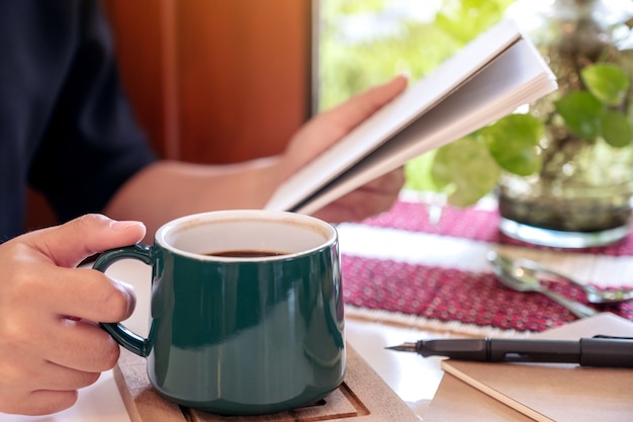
Tell me the distance from the viewpoint to the open book seen at (x=426, y=116).
(A) 74.3 centimetres
(B) 43.1 centimetres
(C) 25.0 centimetres
Answer: A
which one is more distant the spot at (x=452, y=16) or the spot at (x=250, y=247)
(A) the spot at (x=452, y=16)
(B) the spot at (x=250, y=247)
Answer: A
i need the depth for the mug handle
(A) 60.1 centimetres
(B) 121.1 centimetres
Answer: A
How far from the open book seen at (x=426, y=116) is the mug handle seen at (x=117, y=327)?
(A) 56.0 centimetres
(B) 16.1 centimetres
(C) 24.4 centimetres
(D) 36.9 centimetres
Answer: C
how much further back is the spot at (x=332, y=176) compared to the spot at (x=186, y=238)
(A) 9.8 centimetres
(B) 14.0 centimetres
Answer: B
